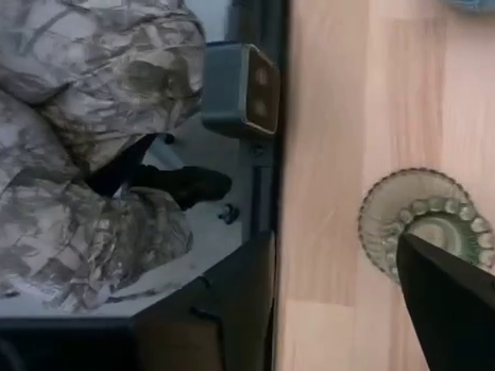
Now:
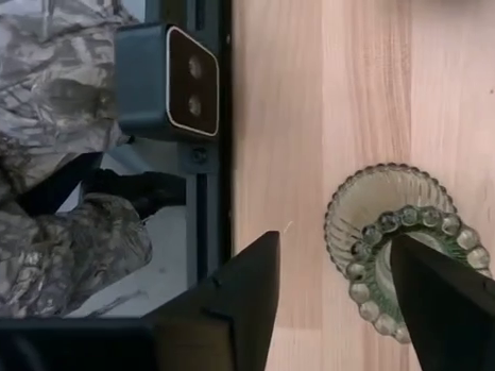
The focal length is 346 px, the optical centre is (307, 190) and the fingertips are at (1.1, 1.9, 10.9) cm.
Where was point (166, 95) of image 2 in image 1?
[239, 98]
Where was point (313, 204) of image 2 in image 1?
[352, 199]
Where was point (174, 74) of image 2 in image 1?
[250, 83]
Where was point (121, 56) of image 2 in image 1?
[209, 66]
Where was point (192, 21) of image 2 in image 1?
[258, 33]
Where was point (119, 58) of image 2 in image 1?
[207, 67]
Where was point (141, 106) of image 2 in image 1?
[221, 106]
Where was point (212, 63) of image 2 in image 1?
[276, 74]
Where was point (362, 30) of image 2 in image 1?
[403, 48]
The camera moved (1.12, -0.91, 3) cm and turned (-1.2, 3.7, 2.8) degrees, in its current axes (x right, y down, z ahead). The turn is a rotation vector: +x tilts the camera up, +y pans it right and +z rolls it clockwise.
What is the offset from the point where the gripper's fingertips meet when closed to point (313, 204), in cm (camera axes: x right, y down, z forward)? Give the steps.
Same point in image 1: (352, 199)
Lens distortion: small
Corrected for the turn = (352, 199) rotated by (1.2, -3.7, -2.8) degrees = (330, 190)
Parallax in x = 330 - 313 = 17 px
Pixels from centre = 330 - 307 = 23 px
Depth = (focal length × move right - pixels from centre × move ahead) / parallax = (346 × 1.12 - 23 × 3) / 17 = (387.52 - 69) / 17 = 318.52 / 17 = 18.7 cm
Right of the camera = (x - centre x) × depth / focal length = (313 - 307) × 18.7 / 346 = 0.3 cm
Down from the camera = (y - centre y) × depth / focal length = (204 - 190) × 18.7 / 346 = 0.8 cm
Offset = (right, down, depth) - fingertips = (0.3, 0.8, 18.7) - (1.1, 1.9, 10.9) = (-0.8, -1.1, 7.8) cm
Between the fingers? no
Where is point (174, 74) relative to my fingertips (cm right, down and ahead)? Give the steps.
Same point in image 1: (250, 83)
Lens distortion: small
Corrected for the turn = (250, 83) rotated by (1.2, -3.7, -2.8) degrees = (221, 77)
Parallax in x = 221 - 174 = 47 px
Pixels from centre = 221 - 307 = -86 px
Depth = (focal length × move right - pixels from centre × move ahead) / parallax = (346 × 1.12 - (-86) × 3) / 47 = (387.52 - (-258)) / 47 = 645.52 / 47 = 13.7 cm
Right of the camera = (x - centre x) × depth / focal length = (174 - 307) × 13.7 / 346 = -5.3 cm
Down from the camera = (y - centre y) × depth / focal length = (74 - 190) × 13.7 / 346 = -4.6 cm
Offset = (right, down, depth) - fingertips = (-5.3, -4.6, 13.7) - (1.1, 1.9, 10.9) = (-6.4, -6.5, 2.8) cm
Between the fingers? no
